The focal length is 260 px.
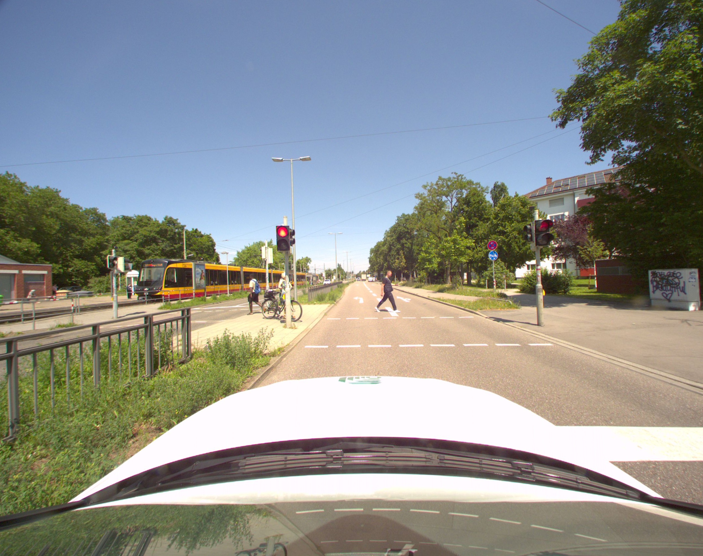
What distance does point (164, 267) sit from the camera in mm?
19825

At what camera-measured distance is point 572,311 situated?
370 inches

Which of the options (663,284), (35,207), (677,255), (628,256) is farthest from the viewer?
(35,207)

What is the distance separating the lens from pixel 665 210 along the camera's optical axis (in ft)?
34.5

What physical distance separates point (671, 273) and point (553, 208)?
42.8 meters

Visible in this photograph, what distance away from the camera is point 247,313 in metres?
11.6

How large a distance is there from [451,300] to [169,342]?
1373cm

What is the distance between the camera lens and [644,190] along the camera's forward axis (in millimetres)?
11354

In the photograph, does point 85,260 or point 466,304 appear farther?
point 85,260

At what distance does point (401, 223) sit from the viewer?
59.2 meters

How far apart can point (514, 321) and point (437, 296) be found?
33.2 ft

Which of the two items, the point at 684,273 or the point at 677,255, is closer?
the point at 684,273

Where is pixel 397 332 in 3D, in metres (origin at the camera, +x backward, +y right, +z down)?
(-7.07, 1.11, 1.50)

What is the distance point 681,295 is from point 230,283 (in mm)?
32331

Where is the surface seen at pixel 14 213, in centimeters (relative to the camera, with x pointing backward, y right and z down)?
(-4291, -5575, -1009)

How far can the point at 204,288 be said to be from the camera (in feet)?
66.7

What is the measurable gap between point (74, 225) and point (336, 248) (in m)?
64.4

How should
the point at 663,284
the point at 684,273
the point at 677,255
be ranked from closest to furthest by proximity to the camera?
the point at 684,273 < the point at 663,284 < the point at 677,255

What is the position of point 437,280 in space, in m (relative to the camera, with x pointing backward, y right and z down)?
(-42.06, 12.97, 0.63)

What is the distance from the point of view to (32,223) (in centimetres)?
4557

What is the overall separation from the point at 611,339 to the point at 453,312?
5426mm

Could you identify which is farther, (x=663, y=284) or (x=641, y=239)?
(x=641, y=239)

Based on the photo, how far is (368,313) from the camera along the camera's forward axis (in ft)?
36.6
